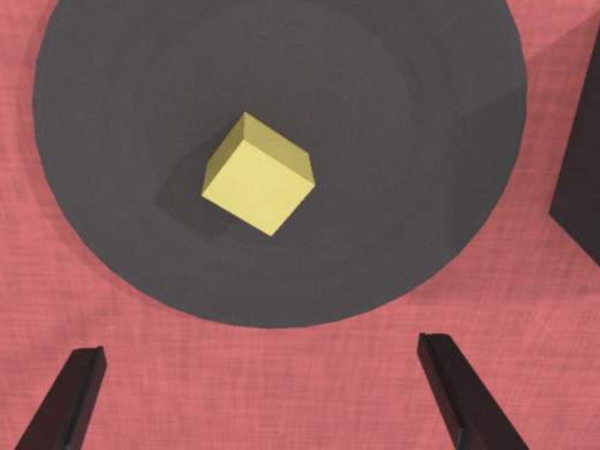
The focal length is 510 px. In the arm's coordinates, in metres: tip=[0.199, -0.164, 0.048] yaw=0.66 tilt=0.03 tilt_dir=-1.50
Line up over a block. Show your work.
Block: pixel (258, 175)
Where the gripper would land: (259, 177)
Offset right in the picture ~ -0.001 m
Offset up in the picture ~ 0.001 m
Picture right, in the arm's axes = (cos(yaw), sin(yaw)) = (cos(0.66), sin(0.66)) = (0.790, 0.613)
Picture up, in the arm's axes = (-sin(yaw), cos(yaw)) = (-0.613, 0.790)
Move = offset right * picture right + offset up * picture up = -0.001 * (0.790, 0.613) + 0.001 * (-0.613, 0.790) = (-0.001, 0.000) m
Goal = tip + move = (0.199, -0.164) + (-0.001, 0.000) = (0.198, -0.164) m
Length of the move = sqrt((-0.001)**2 + 0.000**2) = 0.001 m
Lined up before the move (within 0.02 m)? 0.001 < 0.02, so yes
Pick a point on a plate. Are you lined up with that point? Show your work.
Plate: pixel (309, 61)
Where the gripper would land: (259, 177)
Offset right in the picture ~ 0.026 m
Offset up in the picture ~ 0.045 m
Picture right, in the arm's axes = (cos(yaw), sin(yaw)) = (cos(0.66), sin(0.66)) = (0.790, 0.613)
Picture up, in the arm's axes = (-sin(yaw), cos(yaw)) = (-0.613, 0.790)
Move = offset right * picture right + offset up * picture up = 0.026 * (0.790, 0.613) + 0.045 * (-0.613, 0.790) = (-0.007, 0.051) m
Goal = tip + move = (0.199, -0.164) + (-0.007, 0.051) = (0.192, -0.113) m
Length of the move = sqrt((-0.007)**2 + 0.051**2) = 0.051 m
Lined up (within 0.02 m)? 0.051 >= 0.02, so no
